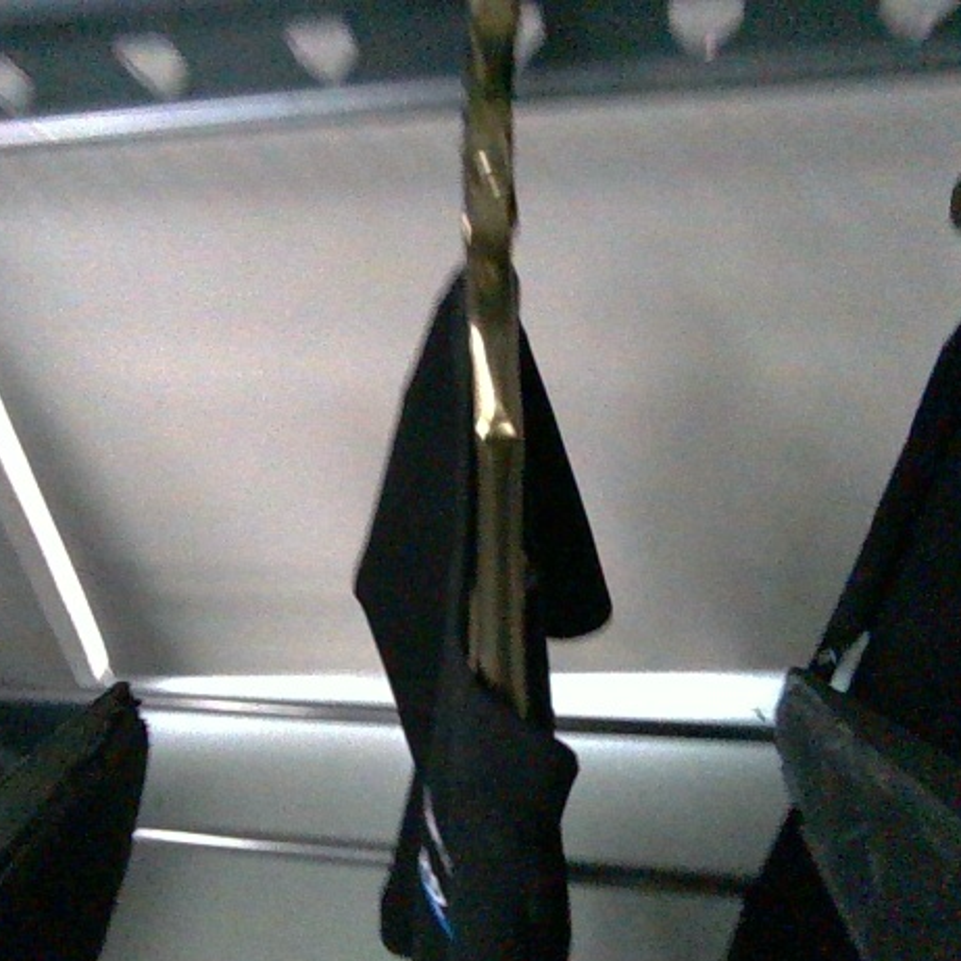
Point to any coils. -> Coils not visible.
